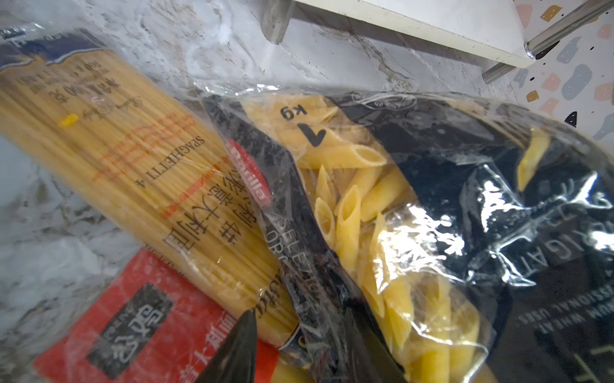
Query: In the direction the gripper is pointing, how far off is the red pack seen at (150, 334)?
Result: 0.009 m
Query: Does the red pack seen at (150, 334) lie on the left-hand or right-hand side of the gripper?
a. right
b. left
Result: b.
